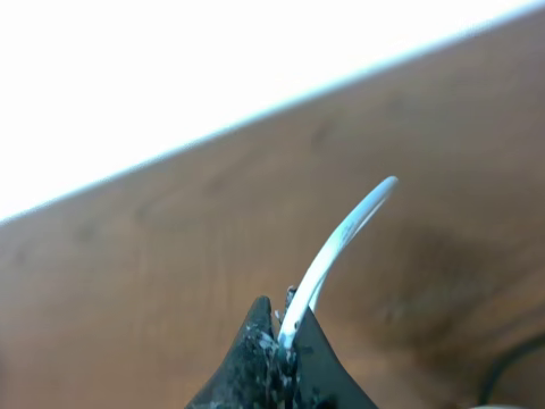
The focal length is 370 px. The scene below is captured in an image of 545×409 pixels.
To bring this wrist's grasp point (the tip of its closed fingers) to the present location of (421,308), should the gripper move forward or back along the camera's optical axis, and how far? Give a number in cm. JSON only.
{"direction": "forward", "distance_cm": 18.2}

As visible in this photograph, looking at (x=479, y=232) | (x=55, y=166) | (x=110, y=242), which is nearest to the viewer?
(x=479, y=232)

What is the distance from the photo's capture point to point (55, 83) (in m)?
0.42

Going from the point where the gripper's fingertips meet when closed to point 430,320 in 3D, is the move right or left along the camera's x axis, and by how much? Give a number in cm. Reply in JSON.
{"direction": "right", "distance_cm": 11.7}

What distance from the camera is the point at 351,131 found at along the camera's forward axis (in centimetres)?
42.7

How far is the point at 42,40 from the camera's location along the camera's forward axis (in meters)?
0.39

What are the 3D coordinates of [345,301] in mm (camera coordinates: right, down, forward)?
(60, 80, 304)

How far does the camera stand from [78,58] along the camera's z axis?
0.41 metres

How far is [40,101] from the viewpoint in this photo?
0.44 metres

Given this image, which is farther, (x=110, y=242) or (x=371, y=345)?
(x=110, y=242)

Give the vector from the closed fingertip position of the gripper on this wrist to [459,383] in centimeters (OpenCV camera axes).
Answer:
(12.2, 8.2, 14.4)

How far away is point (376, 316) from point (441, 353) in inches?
2.01

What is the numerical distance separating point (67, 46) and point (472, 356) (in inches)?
18.70

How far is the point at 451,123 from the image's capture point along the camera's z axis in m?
0.38

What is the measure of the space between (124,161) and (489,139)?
449 millimetres

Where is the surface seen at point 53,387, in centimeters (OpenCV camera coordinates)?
(-21.5, 18.1, 36.0)

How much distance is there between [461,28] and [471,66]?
2.27 inches

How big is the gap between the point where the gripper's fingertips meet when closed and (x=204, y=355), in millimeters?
253

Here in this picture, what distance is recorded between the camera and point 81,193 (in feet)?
1.82

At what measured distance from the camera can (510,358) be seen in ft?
0.78

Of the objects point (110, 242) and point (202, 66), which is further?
point (110, 242)

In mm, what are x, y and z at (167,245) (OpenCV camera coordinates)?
(-121, 48, 424)

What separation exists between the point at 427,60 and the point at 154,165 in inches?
15.42

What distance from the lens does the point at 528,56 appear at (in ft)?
1.30

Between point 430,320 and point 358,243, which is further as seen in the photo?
point 358,243

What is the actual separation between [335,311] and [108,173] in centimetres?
39.2

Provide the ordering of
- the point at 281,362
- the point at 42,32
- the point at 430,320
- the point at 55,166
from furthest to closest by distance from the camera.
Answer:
the point at 55,166
the point at 42,32
the point at 430,320
the point at 281,362
